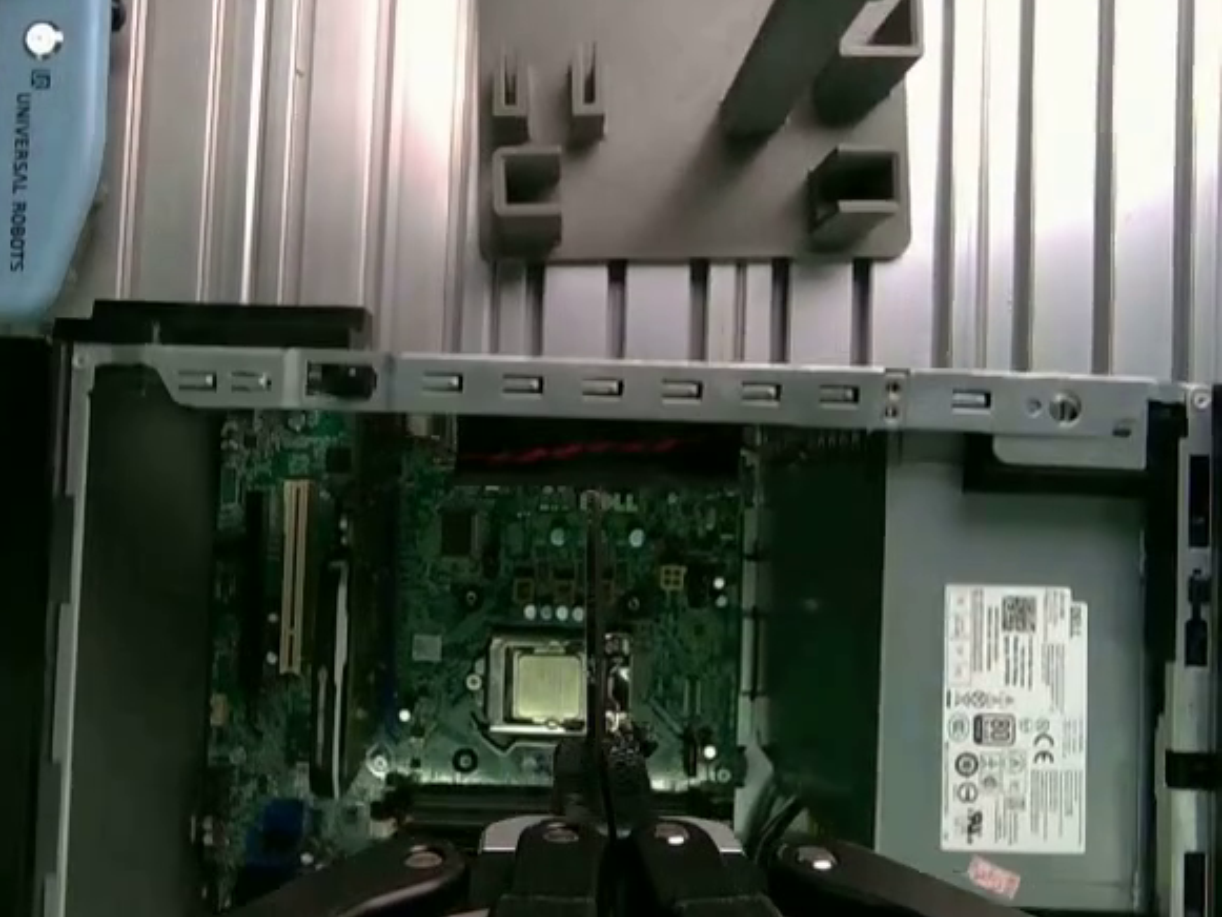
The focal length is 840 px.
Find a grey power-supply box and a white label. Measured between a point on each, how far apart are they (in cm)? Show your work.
Grey power-supply box: at (918, 562), depth ≈ 24.4 cm
White label: at (1014, 720), depth ≈ 24.3 cm
Gap in the image plane ≈ 5.4 cm
Depth gap = 24.4 - 24.3 = 0.1 cm
Distance = √(gap in the image plane² + depth gap²) = √(5.4² + 0.1²) = 5.4 cm
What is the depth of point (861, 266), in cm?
40.6
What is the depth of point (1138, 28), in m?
0.41
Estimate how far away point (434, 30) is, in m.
0.41
